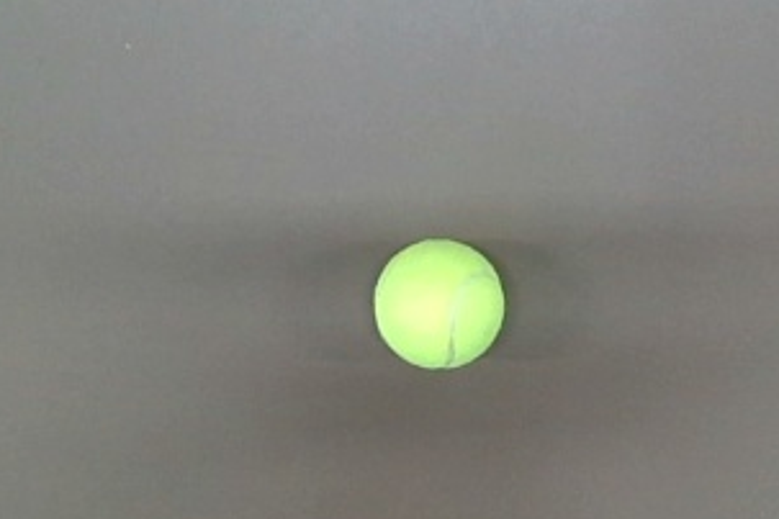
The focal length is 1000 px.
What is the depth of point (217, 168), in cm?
49.9
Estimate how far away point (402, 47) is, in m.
0.486
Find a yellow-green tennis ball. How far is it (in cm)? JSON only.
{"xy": [438, 294], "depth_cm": 46.0}
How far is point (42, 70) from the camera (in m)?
0.488
